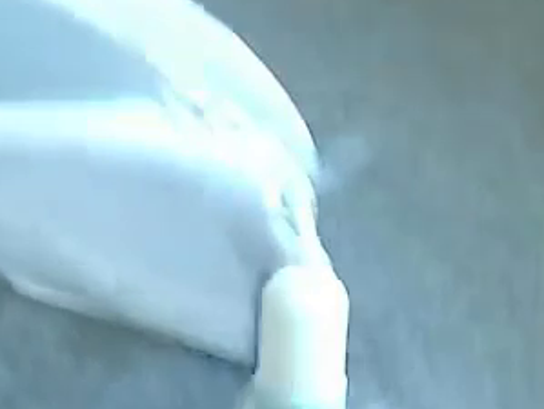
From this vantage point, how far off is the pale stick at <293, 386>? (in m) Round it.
~0.12 m.
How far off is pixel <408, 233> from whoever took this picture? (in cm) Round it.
~34 cm.
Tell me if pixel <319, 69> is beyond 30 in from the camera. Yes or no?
No.
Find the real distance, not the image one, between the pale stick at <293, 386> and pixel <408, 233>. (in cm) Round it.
~23 cm.
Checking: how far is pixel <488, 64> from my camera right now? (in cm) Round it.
~41 cm.
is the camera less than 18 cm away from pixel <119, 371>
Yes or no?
No.
